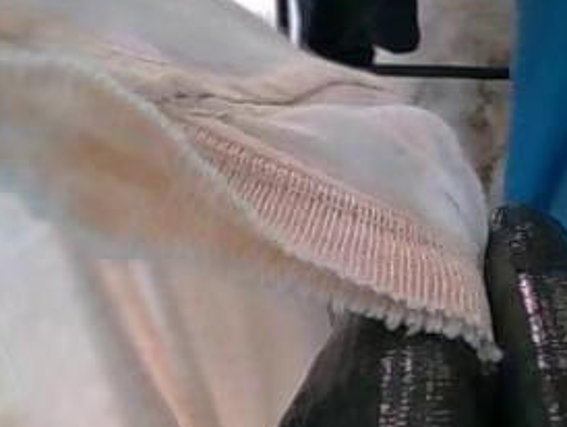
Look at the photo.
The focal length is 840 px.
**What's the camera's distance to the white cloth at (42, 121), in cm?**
It's about 8.4 centimeters away.

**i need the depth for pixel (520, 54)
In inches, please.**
I'd say 30.1 inches.

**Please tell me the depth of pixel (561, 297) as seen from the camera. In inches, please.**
The camera is 2.7 inches from pixel (561, 297).

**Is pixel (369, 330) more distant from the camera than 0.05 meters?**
Yes.

